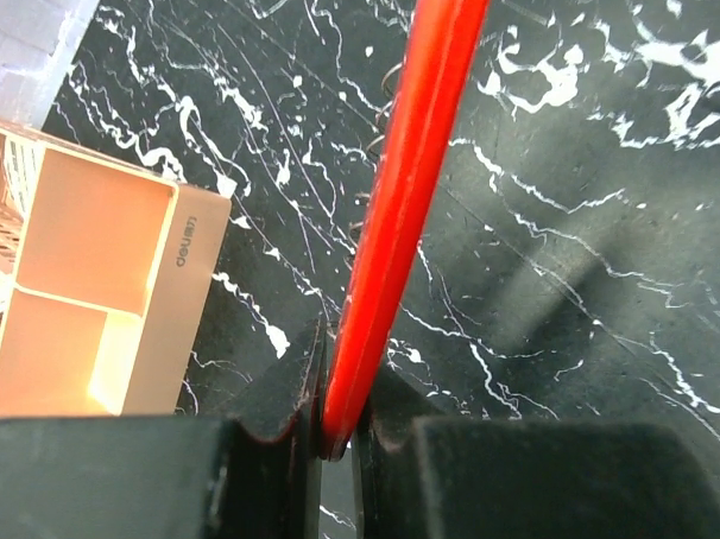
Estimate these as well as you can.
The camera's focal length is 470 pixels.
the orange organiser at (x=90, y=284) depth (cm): 28
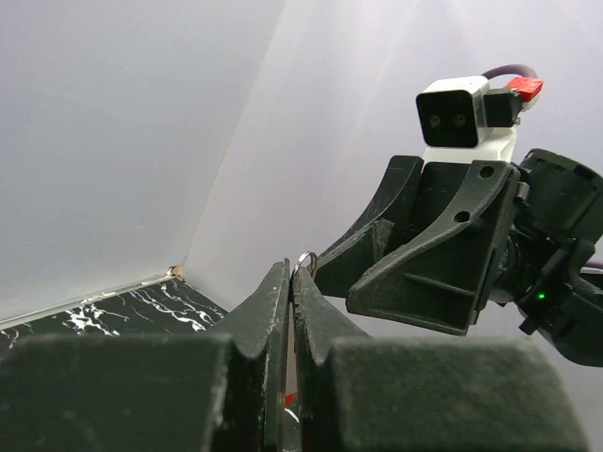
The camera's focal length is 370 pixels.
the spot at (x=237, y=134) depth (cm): 78
